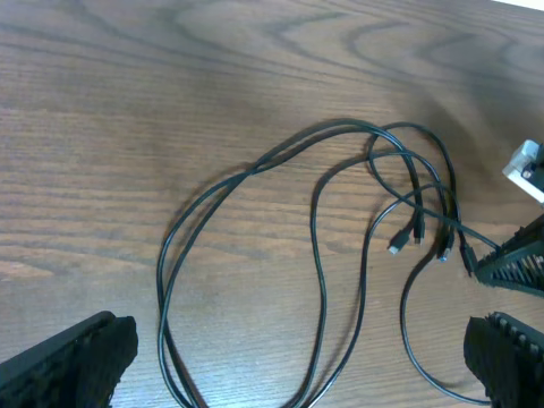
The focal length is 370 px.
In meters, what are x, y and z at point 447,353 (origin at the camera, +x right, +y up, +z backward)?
(0.190, -0.162, -0.382)

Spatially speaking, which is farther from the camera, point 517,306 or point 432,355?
point 517,306

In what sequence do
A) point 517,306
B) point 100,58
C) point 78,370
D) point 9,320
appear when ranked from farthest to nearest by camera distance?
point 517,306 → point 100,58 → point 9,320 → point 78,370

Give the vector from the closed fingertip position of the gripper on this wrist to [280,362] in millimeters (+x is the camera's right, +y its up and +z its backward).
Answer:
(1, -112, -245)

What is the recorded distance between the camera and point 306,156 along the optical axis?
388 mm

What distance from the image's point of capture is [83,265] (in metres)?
0.318

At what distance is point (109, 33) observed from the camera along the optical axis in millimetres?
365

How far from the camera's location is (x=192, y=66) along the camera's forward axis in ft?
1.241

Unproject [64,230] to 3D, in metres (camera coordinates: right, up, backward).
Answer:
(-0.172, -0.022, -0.320)

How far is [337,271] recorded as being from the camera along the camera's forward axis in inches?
14.59

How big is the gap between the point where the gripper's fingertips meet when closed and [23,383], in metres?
0.057

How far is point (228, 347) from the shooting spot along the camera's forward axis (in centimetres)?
33.2

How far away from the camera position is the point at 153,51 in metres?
0.372

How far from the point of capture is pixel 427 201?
0.415 meters

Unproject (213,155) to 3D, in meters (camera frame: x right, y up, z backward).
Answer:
(-0.056, 0.047, -0.365)

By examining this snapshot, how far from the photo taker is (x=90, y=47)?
35.8 cm

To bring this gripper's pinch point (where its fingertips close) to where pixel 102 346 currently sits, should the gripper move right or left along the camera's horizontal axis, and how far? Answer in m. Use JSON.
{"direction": "left", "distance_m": 0.046}

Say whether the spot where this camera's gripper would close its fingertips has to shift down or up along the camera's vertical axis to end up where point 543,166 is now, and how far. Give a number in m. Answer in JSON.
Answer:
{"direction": "up", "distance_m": 0.062}

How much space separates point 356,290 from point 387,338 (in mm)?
59

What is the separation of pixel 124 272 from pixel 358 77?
32.4cm

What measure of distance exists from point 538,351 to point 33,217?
35.2cm

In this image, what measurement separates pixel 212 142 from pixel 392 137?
203 millimetres

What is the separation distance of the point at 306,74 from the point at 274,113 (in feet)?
0.211

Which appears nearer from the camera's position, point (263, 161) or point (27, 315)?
point (27, 315)

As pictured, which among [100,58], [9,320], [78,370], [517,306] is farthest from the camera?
[517,306]

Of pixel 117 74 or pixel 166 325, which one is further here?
pixel 117 74

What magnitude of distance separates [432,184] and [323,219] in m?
0.143
